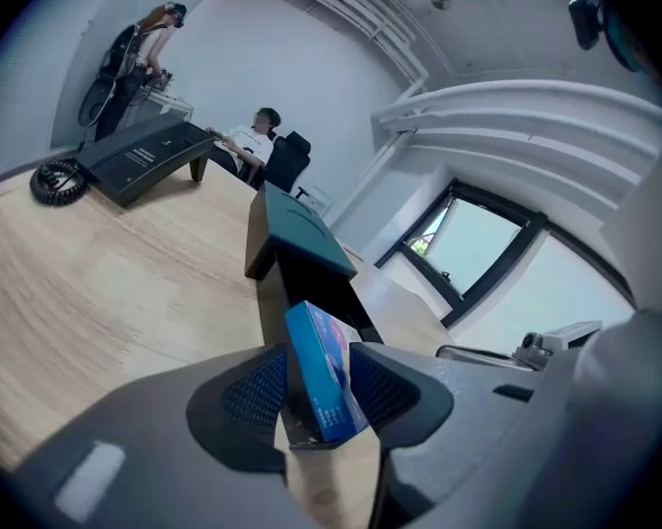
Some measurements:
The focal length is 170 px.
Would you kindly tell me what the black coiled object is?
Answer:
It looks like a coiled cord, like those used on desk phones.
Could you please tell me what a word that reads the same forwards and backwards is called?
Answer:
It is called a palindrome.
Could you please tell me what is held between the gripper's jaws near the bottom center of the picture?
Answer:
It is a small blue box.
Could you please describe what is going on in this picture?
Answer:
A gripper is holding a small item over a wooden-topped table in a white-walled room. Other objects rest on the table, and two people are in the background, one standing and one seated. There is a dark-framed window on the right side.
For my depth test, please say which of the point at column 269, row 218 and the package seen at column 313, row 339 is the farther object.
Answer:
the point at column 269, row 218
